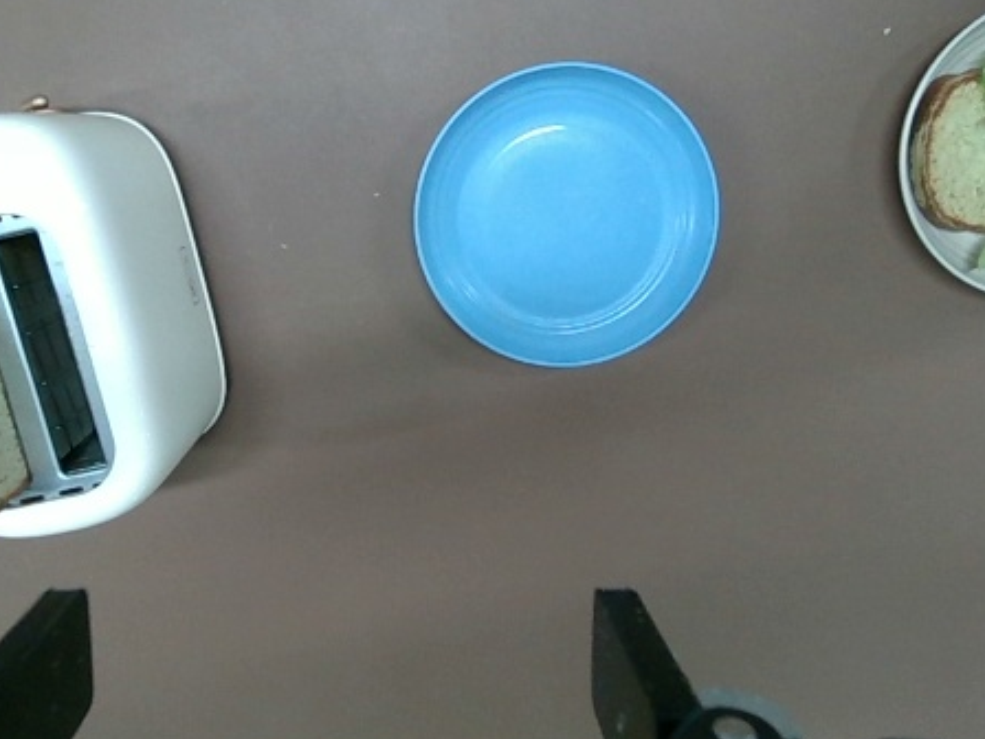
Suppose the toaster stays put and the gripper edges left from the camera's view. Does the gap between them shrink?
yes
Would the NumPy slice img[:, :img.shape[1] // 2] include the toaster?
yes
